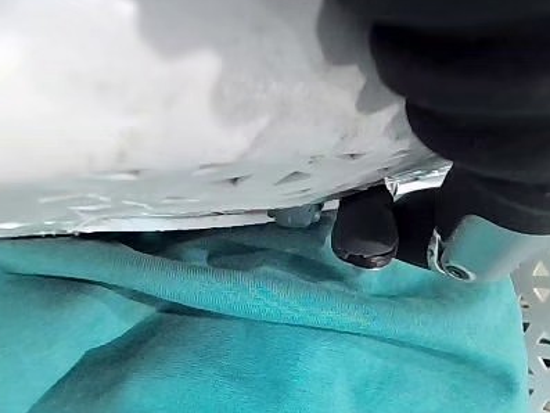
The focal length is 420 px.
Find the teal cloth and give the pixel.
[186, 401]

